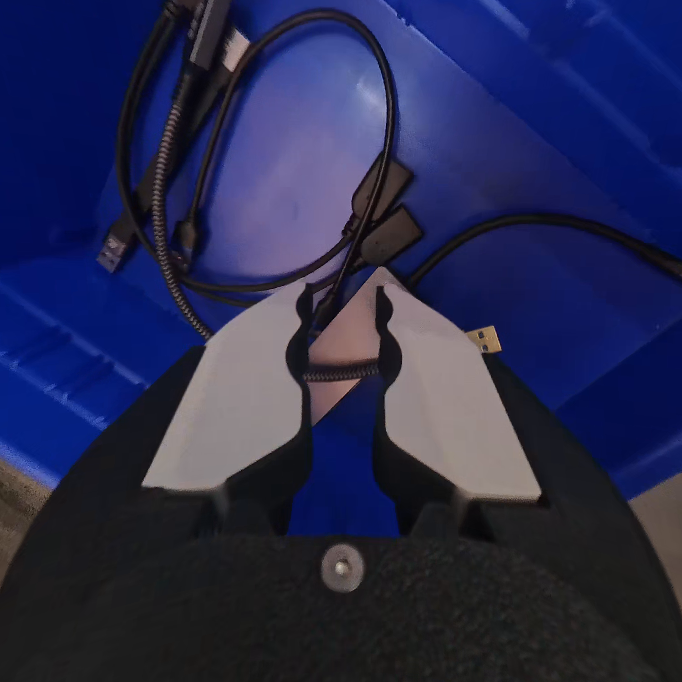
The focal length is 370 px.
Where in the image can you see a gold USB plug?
(484,339)

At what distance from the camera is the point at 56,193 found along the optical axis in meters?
0.168

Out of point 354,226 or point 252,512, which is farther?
point 354,226

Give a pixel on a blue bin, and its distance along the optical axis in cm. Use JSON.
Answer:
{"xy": [618, 43], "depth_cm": 7.7}

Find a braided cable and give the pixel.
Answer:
(342, 374)

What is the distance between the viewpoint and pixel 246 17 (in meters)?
0.145

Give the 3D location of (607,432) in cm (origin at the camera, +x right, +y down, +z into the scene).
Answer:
(12.1, 4.0, 16.8)

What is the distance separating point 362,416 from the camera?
226 millimetres

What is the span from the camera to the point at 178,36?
0.498ft

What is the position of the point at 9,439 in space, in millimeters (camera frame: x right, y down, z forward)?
(-120, 35, 138)

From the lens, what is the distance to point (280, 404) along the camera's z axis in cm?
7.9

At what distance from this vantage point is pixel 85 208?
18.8 centimetres

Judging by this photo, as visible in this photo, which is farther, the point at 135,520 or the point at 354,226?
the point at 354,226

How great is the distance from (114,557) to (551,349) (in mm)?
191

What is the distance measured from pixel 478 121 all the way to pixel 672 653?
164 millimetres

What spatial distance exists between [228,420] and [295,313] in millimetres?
40

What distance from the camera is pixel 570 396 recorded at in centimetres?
19.3

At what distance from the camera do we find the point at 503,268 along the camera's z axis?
0.561 ft

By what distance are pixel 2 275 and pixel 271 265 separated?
4.82 inches
